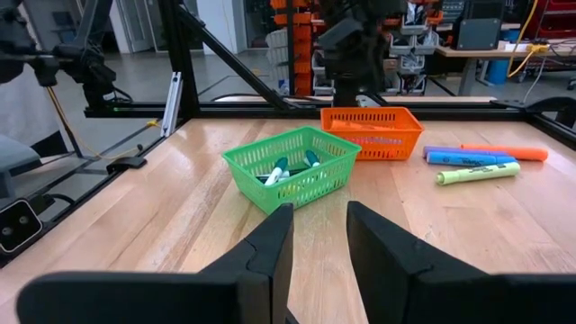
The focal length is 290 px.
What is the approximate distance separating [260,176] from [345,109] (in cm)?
21.2

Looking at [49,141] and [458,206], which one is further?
[49,141]

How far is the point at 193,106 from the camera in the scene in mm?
664

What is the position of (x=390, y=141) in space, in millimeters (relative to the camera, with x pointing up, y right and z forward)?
(35, 152, 437)

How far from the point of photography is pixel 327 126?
0.514 metres

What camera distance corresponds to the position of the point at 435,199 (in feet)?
1.192

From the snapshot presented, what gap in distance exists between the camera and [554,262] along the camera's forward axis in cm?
26.9

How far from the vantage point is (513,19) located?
3.288 meters

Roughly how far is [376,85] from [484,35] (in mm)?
2045

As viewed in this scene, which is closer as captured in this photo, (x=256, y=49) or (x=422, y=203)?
(x=422, y=203)

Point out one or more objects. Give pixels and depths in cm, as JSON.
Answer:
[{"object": "yellow-green highlighter", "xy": [477, 171], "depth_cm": 39.0}]

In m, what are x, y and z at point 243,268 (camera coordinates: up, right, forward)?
(-0.021, -0.009, 0.060)

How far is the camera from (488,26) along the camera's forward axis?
1.912 metres

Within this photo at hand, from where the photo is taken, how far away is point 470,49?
198.4cm

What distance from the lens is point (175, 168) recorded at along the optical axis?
46.8cm

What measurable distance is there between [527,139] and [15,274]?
74.1 cm

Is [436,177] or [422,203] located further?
[436,177]

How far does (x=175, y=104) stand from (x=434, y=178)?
0.510 m
